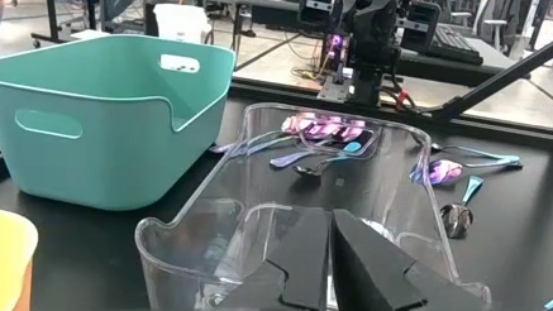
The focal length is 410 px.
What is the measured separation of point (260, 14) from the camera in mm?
1108

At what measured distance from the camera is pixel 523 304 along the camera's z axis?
12.91 inches

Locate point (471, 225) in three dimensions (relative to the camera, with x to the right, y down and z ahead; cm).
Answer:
(21.1, 7.6, 43.4)

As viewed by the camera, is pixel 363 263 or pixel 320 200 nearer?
pixel 363 263

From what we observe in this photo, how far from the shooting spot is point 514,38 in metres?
4.513

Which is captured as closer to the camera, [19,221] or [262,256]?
[19,221]

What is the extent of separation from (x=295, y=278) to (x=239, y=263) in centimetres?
28.5

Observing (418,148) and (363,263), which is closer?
(363,263)

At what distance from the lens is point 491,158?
1.982 feet

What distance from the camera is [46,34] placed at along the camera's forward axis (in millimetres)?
4478

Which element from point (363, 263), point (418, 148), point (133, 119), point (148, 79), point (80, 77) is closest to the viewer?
point (363, 263)

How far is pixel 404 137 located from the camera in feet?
1.298

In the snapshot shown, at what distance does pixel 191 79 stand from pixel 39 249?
30.7 cm

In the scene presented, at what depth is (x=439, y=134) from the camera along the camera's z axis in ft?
2.229

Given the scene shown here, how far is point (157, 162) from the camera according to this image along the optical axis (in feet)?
1.304

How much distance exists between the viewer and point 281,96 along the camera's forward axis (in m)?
0.759

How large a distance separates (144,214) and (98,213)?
1.65 inches

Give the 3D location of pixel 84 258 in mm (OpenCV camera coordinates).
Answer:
(-153, 82, 332)

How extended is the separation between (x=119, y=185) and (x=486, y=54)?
41.93 inches

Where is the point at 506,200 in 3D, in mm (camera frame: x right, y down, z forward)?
(284, 55, 491)

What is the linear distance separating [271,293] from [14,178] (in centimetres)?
39.9

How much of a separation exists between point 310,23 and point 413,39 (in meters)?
0.144

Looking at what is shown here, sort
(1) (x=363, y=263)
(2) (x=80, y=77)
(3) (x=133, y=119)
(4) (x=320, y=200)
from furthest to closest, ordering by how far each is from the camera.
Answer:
1. (2) (x=80, y=77)
2. (4) (x=320, y=200)
3. (3) (x=133, y=119)
4. (1) (x=363, y=263)
